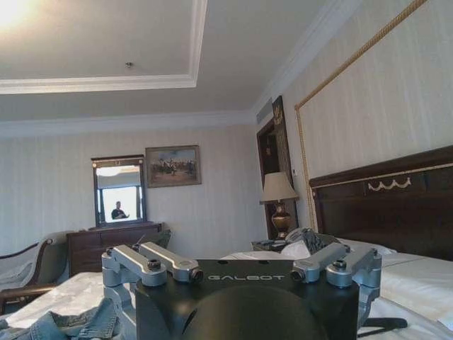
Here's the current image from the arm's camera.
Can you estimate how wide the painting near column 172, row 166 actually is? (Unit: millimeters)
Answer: 774 millimeters.
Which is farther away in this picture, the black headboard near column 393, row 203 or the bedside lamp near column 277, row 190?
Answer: The bedside lamp.
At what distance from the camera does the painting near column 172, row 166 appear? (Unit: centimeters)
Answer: 416 centimeters.
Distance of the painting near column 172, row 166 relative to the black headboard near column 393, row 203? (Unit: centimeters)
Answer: 310 centimeters.
